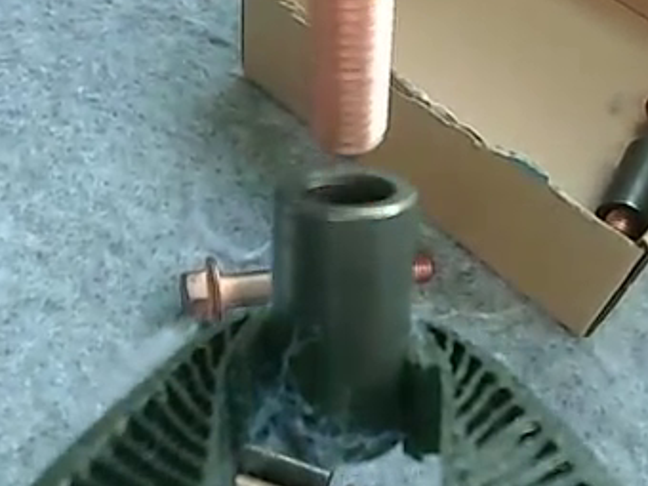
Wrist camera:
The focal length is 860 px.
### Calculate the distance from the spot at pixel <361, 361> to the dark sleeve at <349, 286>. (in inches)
0.4 inches.

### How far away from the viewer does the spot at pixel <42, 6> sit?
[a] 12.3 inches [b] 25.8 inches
a

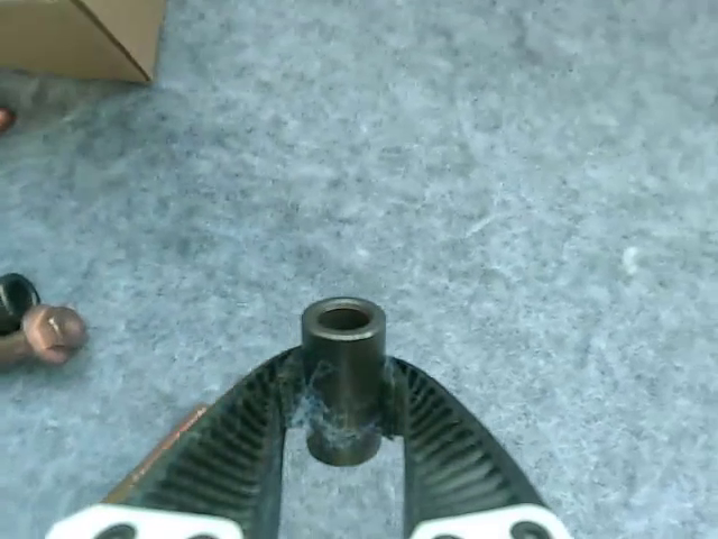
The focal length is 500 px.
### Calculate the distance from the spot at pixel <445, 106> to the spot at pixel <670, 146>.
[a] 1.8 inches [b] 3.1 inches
b

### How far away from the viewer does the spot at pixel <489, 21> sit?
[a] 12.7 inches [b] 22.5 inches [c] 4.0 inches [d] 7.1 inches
d

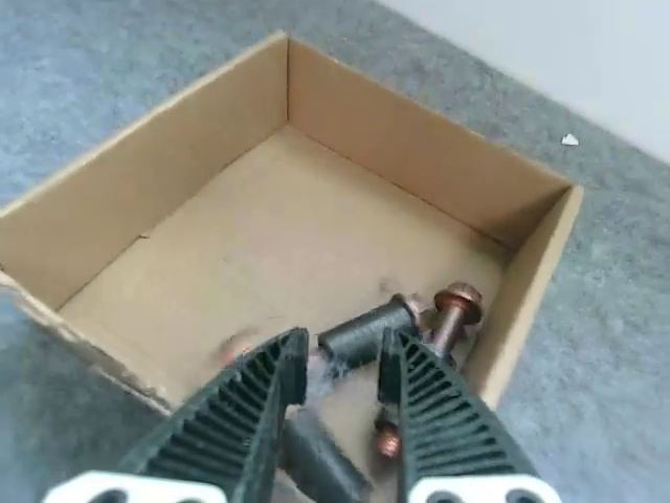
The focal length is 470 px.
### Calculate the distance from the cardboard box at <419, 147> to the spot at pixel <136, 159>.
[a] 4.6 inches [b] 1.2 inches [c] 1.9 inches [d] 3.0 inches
a

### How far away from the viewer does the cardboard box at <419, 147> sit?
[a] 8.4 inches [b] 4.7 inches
a

